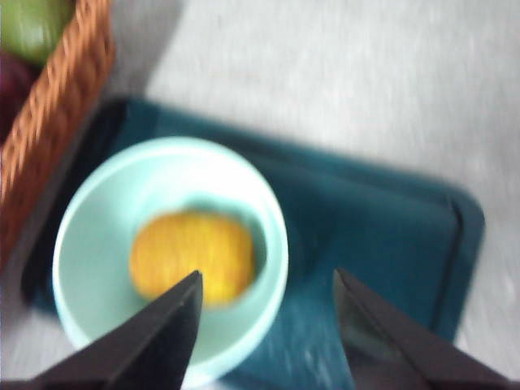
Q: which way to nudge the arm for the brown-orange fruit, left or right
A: left
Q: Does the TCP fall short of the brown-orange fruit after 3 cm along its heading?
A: yes
